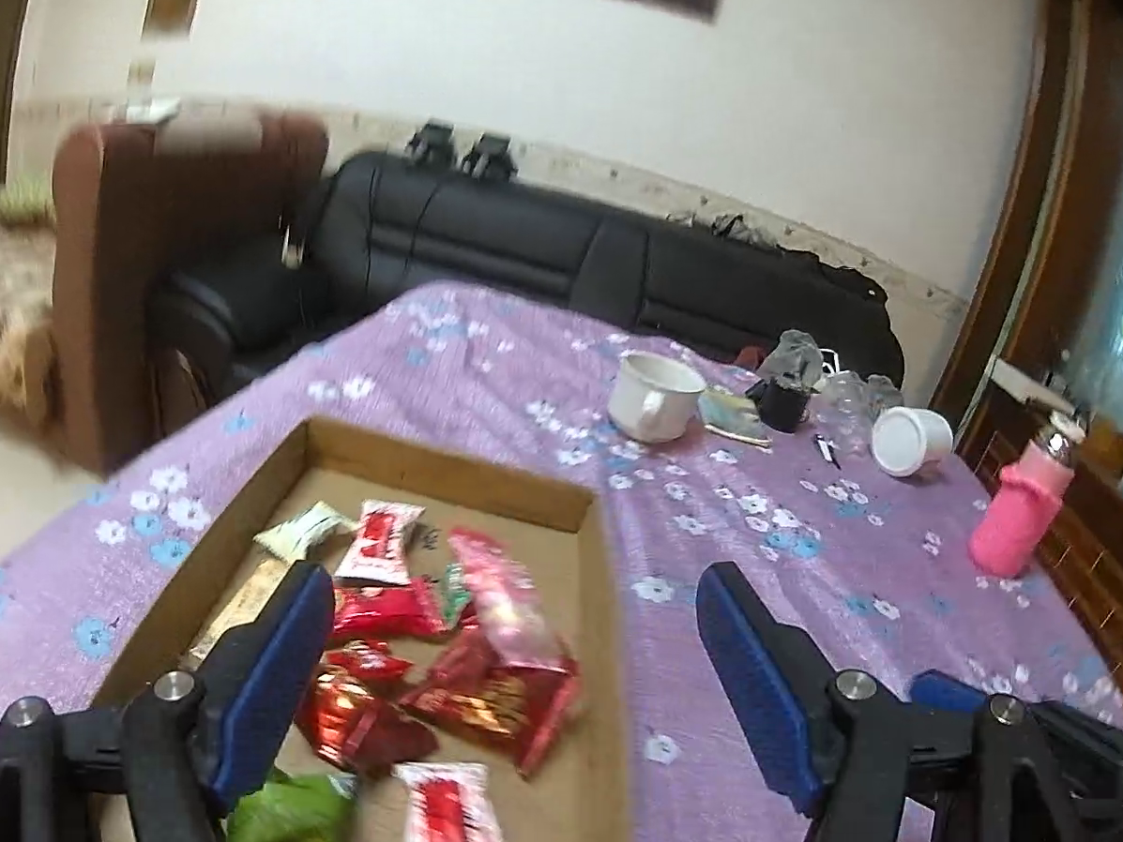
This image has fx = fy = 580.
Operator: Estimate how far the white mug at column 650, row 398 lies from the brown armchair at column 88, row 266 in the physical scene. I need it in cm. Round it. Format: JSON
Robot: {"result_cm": 119}
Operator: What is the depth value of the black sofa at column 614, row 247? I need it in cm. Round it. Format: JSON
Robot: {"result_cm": 152}
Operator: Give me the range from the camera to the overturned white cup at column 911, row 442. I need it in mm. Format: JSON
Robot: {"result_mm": 573}
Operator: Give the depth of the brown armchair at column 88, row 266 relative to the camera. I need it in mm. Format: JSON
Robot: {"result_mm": 978}
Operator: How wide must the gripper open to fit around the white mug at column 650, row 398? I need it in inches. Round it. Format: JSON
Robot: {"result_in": 3}
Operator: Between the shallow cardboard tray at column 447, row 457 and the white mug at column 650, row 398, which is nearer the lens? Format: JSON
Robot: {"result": "shallow cardboard tray"}
